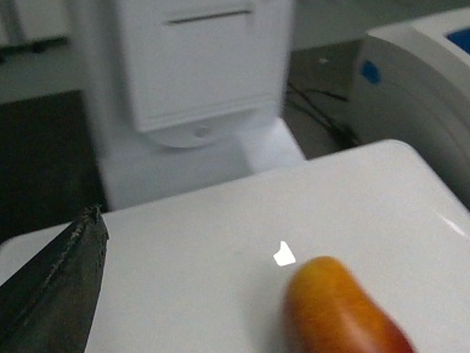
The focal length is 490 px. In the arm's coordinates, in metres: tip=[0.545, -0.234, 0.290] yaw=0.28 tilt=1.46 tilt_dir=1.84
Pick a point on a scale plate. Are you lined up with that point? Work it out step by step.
Scale plate: at (175, 303)
Going straight down, the gripper lands: below the image
Offset right in the image ≈ -0.049 m
Offset up in the image ≈ 0.114 m
Image right, in the arm's axes = (cos(yaw), sin(yaw)) = (cos(0.28), sin(0.28)) = (0.961, 0.276)
Image up, in the arm's axes = (-sin(yaw), cos(yaw)) = (-0.276, 0.961)
Move = offset right × image right + offset up × image up = -0.049 × (0.961, 0.276) + 0.114 × (-0.276, 0.961) = (-0.079, 0.096) m
Target = tip + move = (0.545, -0.234) + (-0.079, 0.096) = (0.466, -0.138) m
Distance to move = √((-0.079)² + 0.096²) = 0.124 m
Lined up (within 0.02 m)? 0.124 ≥ 0.02, so no
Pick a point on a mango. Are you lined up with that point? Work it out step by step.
Mango: at (352, 336)
Going straight down, the gripper lands: below the image
Offset right in the image ≈ 0.050 m
Offset up in the image ≈ 0.067 m
Image right, in the arm's axes = (cos(yaw), sin(yaw)) = (cos(0.28), sin(0.28)) = (0.961, 0.276)
Image up, in the arm's axes = (-sin(yaw), cos(yaw)) = (-0.276, 0.961)
Move = offset right × image right + offset up × image up = 0.050 × (0.961, 0.276) + 0.067 × (-0.276, 0.961) = (0.030, 0.078) m
Target = tip + move = (0.545, -0.234) + (0.030, 0.078) = (0.575, -0.156) m
Distance to move = √(0.030² + 0.078²) = 0.084 m
Lined up (within 0.02 m)? 0.084 ≥ 0.02, so no
